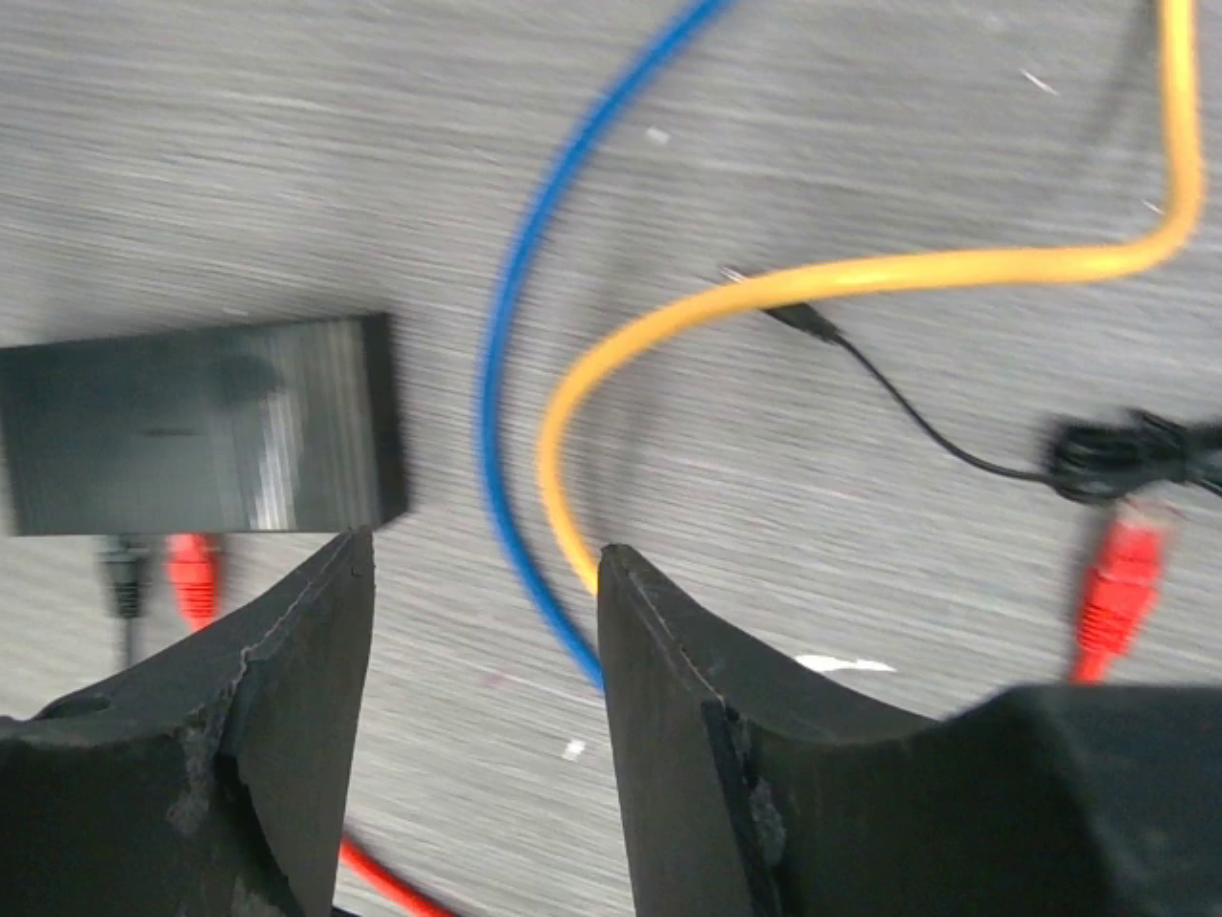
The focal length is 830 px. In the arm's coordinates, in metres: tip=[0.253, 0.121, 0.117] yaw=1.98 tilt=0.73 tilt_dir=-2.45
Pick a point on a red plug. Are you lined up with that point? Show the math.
Red plug: pixel (1127, 572)
Spot straight below the gripper: (571, 450)
Offset right in the image ≈ 0.150 m
Offset up in the image ≈ -0.025 m
Image right, in the arm's axes = (cos(yaw), sin(yaw)) = (cos(1.98), sin(1.98)) = (-0.398, 0.917)
Image up, in the arm's axes = (-sin(yaw), cos(yaw)) = (-0.917, -0.398)
Move = offset right × image right + offset up × image up = 0.150 × (-0.398, 0.917) + (-0.025) × (-0.917, -0.398) = (-0.037, 0.148) m
New position = tip + move = (0.253, 0.121) + (-0.037, 0.148) = (0.216, 0.269) m
Distance to move = √((-0.037)² + 0.148²) = 0.153 m
Lined up (within 0.02 m)? 0.153 ≥ 0.02, so no
